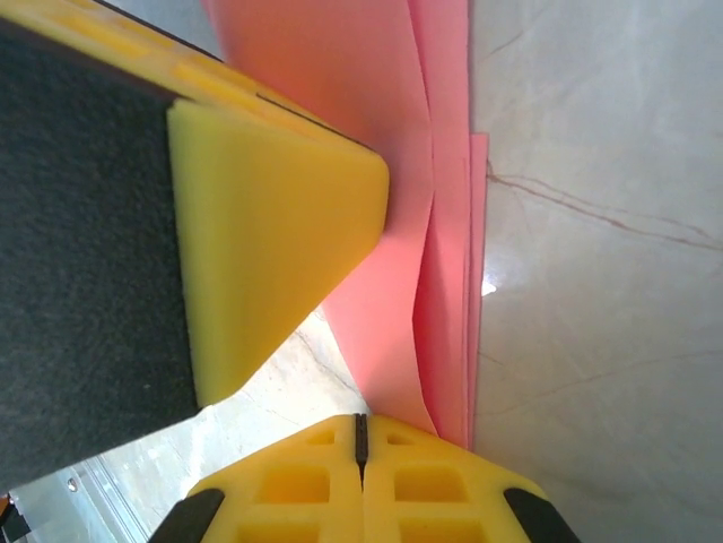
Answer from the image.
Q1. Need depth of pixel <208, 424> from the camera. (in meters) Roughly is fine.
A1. About 0.15 m.

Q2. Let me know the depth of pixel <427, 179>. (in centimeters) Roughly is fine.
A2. About 7 cm.

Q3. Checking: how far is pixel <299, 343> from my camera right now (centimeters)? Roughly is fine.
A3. About 10 cm.

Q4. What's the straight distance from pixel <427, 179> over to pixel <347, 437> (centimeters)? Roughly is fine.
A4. About 5 cm.

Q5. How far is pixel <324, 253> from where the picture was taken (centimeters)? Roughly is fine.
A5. About 6 cm.

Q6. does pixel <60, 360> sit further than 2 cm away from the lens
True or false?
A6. True.

